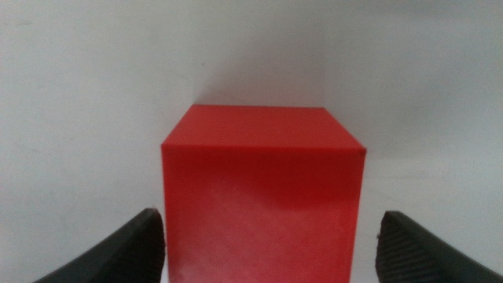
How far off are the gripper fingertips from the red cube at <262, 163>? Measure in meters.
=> about 0.039 m
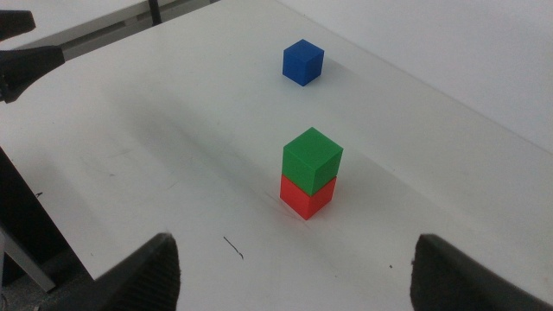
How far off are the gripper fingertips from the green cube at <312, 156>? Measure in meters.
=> about 0.330 m
